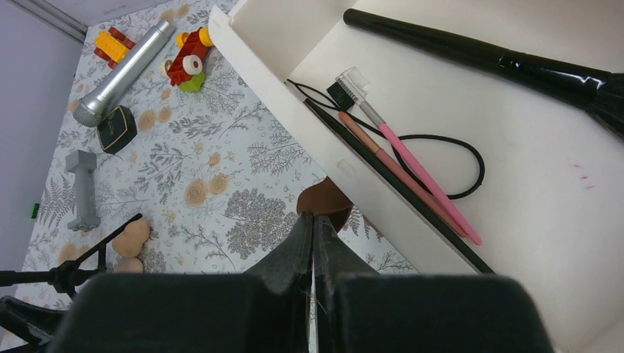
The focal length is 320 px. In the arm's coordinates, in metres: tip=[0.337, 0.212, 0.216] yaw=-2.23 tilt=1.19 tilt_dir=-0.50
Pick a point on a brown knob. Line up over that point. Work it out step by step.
Brown knob: pixel (324, 199)
Where the gripper would land: (393, 248)
Offset right in the image ≈ 0.005 m (measured parallel to the ground, though from here the point appears left of the landing spot)
Offset up in the image ≈ 0.009 m
Image right, in the arm's axes = (cos(yaw), sin(yaw)) = (cos(-2.23), sin(-2.23)) = (-0.612, -0.790)
Image up, in the arm's axes = (-sin(yaw), cos(yaw)) = (0.790, -0.612)
Move = offset right * image right + offset up * image up = 0.005 * (-0.612, -0.790) + 0.009 * (0.790, -0.612) = (0.004, -0.009) m
New position = tip + move = (0.337, 0.212) + (0.004, -0.009) = (0.341, 0.203) m
Distance to move = sqrt(0.004^2 + (-0.009)^2) = 0.010 m
Lined up before moving (within 0.02 m)? 0.010 < 0.02, so yes
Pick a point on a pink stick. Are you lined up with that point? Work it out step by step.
Pink stick: pixel (418, 167)
Where the gripper would land: (393, 248)
Offset right in the image ≈ 0.045 m
Offset up in the image ≈ 0.033 m
Image right, in the arm's axes = (cos(yaw), sin(yaw)) = (cos(-2.23), sin(-2.23)) = (-0.612, -0.790)
Image up, in the arm's axes = (-sin(yaw), cos(yaw)) = (0.790, -0.612)
Move = offset right * image right + offset up * image up = 0.045 * (-0.612, -0.790) + 0.033 * (0.790, -0.612) = (-0.001, -0.056) m
New position = tip + move = (0.337, 0.212) + (-0.001, -0.056) = (0.336, 0.156) m
Distance to move = sqrt((-0.001)^2 + (-0.056)^2) = 0.056 m
Lined up (within 0.02 m)? 0.056 >= 0.02, so no
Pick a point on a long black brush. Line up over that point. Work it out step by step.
Long black brush: pixel (479, 51)
Where the gripper would land: (393, 248)
Offset right in the image ≈ 0.085 m
Offset up in the image ≈ 0.093 m
Image right, in the arm's axes = (cos(yaw), sin(yaw)) = (cos(-2.23), sin(-2.23)) = (-0.612, -0.790)
Image up, in the arm's axes = (-sin(yaw), cos(yaw)) = (0.790, -0.612)
Move = offset right * image right + offset up * image up = 0.085 * (-0.612, -0.790) + 0.093 * (0.790, -0.612) = (0.021, -0.124) m
New position = tip + move = (0.337, 0.212) + (0.021, -0.124) = (0.358, 0.088) m
Distance to move = sqrt(0.021^2 + (-0.124)^2) = 0.126 m
Lined up before moving (within 0.02 m)? 0.126 >= 0.02, so no
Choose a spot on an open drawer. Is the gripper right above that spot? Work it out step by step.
Open drawer: pixel (545, 221)
Where the gripper would land: (393, 248)
Offset right in the image ≈ 0.102 m
Offset up in the image ≈ -0.002 m
Image right, in the arm's axes = (cos(yaw), sin(yaw)) = (cos(-2.23), sin(-2.23)) = (-0.612, -0.790)
Image up, in the arm's axes = (-sin(yaw), cos(yaw)) = (0.790, -0.612)
Move = offset right * image right + offset up * image up = 0.102 * (-0.612, -0.790) + (-0.002) * (0.790, -0.612) = (-0.064, -0.079) m
New position = tip + move = (0.337, 0.212) + (-0.064, -0.079) = (0.273, 0.133) m
Distance to move = sqrt((-0.064)^2 + (-0.079)^2) = 0.102 m
Lined up (within 0.02 m)? 0.102 >= 0.02, so no
